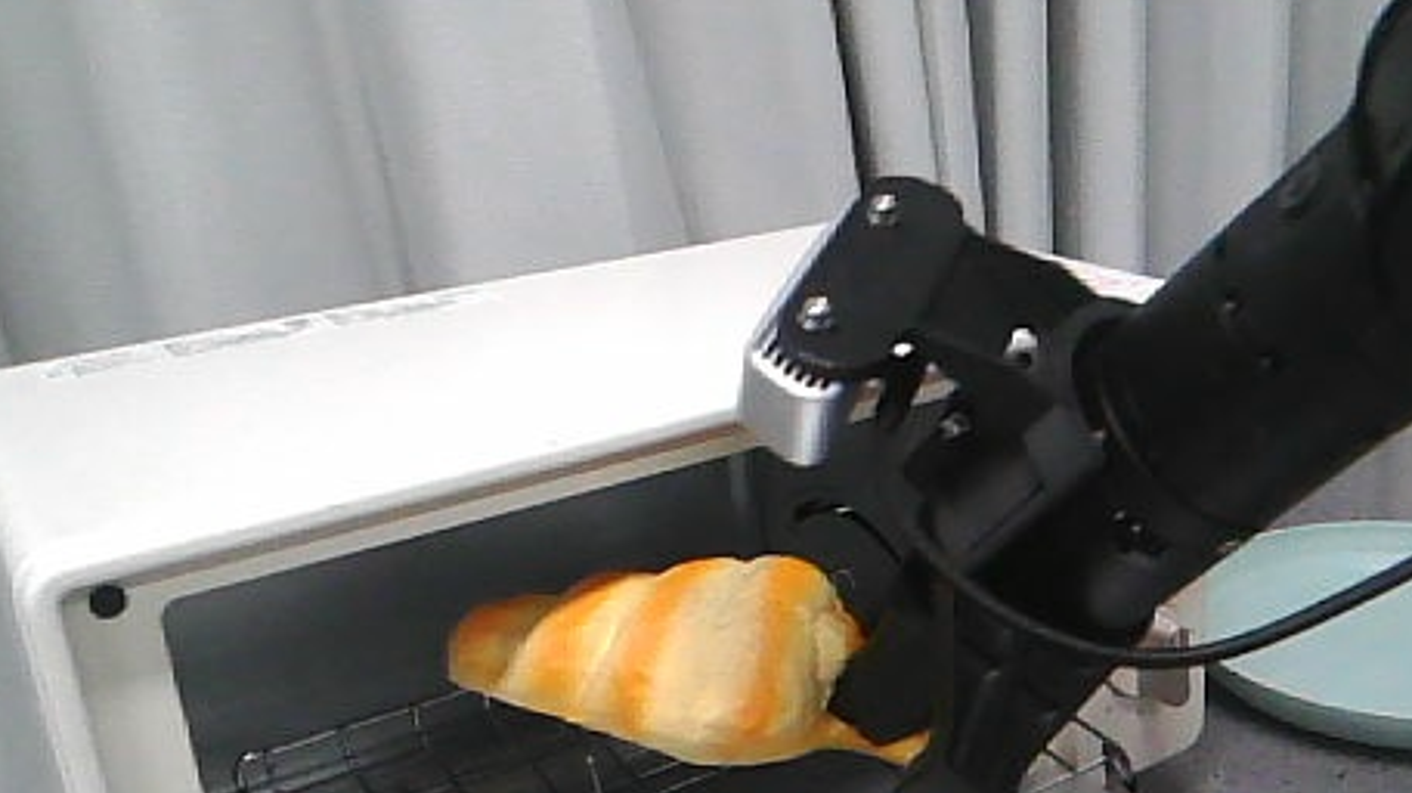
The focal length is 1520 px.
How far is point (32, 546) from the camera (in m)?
0.344
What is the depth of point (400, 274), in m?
0.677
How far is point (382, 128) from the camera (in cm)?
65.3
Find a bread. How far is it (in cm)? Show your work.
Position in the image: (707, 661)
Opposite edges: (687, 562), (687, 760)
Apparent size = 760 − 562 = 198 px
True size ≈ 5.5 cm
Distance from the camera = focal length × true size / apparent size = 1520 × 5.5 / 198 = 42.2 cm
